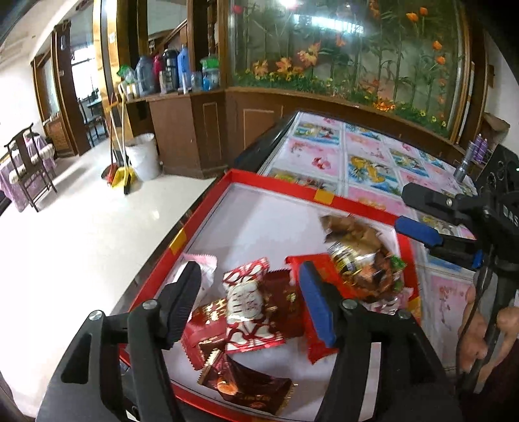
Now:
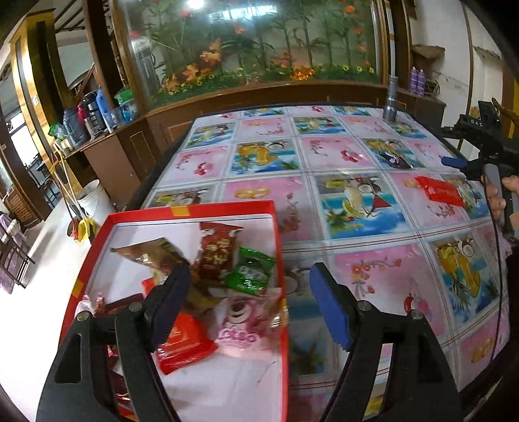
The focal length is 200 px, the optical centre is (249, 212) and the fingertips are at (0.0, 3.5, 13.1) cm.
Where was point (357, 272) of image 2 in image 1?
[442, 292]
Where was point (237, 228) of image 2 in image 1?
[378, 232]
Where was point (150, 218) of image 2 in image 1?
[281, 191]
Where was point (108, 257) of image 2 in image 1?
[221, 216]
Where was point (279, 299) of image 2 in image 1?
[410, 297]
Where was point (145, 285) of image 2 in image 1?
[293, 263]
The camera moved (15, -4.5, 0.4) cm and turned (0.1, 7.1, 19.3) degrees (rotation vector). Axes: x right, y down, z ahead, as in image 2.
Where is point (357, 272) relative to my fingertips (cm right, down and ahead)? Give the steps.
Match in image 1: (442, 292)
Lens distortion: too large to triangulate
Depth ~ 18.8 cm
Right of the camera ~ 11.8 cm
Down from the camera ~ 6.6 cm
From the fingertips = (right, down, depth) - fingertips = (11.8, 6.6, 18.8) - (0.0, 3.5, 13.1) = (11.8, 3.1, 5.7) cm
Between the fingers? no
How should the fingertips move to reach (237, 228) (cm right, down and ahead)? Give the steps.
Match in image 1: (378, 232)
Lens distortion: too large to triangulate
Depth ~ 22.9 cm
Right of the camera = (x - centre x) * depth / focal length = (237 - 249) * 22.9 / 200 = -1.4 cm
Down from the camera = (y - centre y) * depth / focal length = (228 - 212) * 22.9 / 200 = 1.8 cm
From the fingertips = (right, down, depth) - fingertips = (-1.4, 1.8, 22.9) - (0.0, 3.5, 13.1) = (-1.4, -1.7, 9.8) cm
Between the fingers? no
